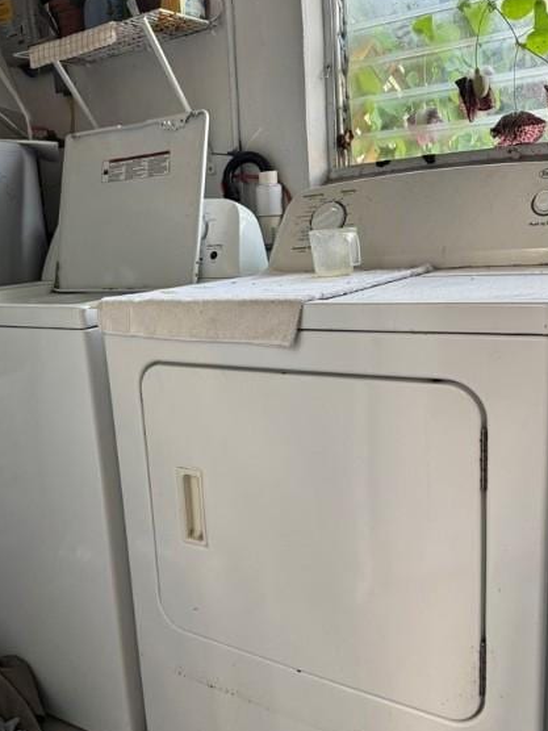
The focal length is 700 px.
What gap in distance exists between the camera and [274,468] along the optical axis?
3.59 feet

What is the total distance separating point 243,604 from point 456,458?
1.57ft

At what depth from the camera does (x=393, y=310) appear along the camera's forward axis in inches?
37.5

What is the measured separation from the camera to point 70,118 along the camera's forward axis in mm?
2398

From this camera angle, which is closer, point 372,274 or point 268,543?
point 268,543

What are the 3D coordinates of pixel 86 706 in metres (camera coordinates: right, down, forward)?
(-0.41, 0.75, 1.49)

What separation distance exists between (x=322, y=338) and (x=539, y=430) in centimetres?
32

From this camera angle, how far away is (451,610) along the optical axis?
97 cm

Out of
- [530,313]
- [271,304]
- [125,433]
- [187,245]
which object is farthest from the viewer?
[187,245]

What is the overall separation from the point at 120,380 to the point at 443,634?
0.69 meters

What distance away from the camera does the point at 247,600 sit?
3.85ft

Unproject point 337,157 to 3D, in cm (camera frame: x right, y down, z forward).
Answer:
(17, -57, 196)

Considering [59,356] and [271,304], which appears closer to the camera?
[271,304]

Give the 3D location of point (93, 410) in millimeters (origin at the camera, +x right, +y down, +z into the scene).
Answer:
(-339, 86, 1299)

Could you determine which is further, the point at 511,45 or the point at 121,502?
the point at 511,45

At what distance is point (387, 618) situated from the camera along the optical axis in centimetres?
103

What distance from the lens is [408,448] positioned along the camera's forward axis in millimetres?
967

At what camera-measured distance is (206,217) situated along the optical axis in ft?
5.72

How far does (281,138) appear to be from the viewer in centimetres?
194

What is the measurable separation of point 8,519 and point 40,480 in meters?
0.17

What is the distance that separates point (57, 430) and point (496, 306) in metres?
0.87

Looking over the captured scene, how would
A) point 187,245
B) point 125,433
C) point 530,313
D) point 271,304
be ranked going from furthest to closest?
1. point 187,245
2. point 125,433
3. point 271,304
4. point 530,313

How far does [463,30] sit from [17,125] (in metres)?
1.55
